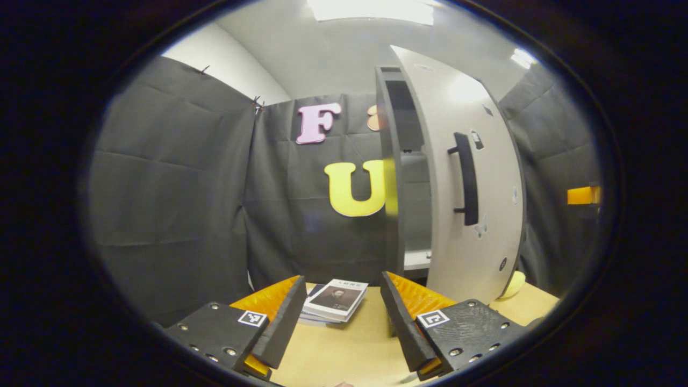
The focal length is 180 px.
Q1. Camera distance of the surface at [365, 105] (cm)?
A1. Around 104.6 centimetres.

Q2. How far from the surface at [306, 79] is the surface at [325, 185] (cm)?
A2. Roughly 254.0 centimetres in a straight line.

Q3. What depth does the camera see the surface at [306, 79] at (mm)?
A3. Around 2223 millimetres.

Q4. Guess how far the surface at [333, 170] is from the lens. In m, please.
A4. Roughly 0.981 metres.

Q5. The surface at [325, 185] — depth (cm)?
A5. It's 98.2 centimetres away.

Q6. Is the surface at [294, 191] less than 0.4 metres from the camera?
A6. No

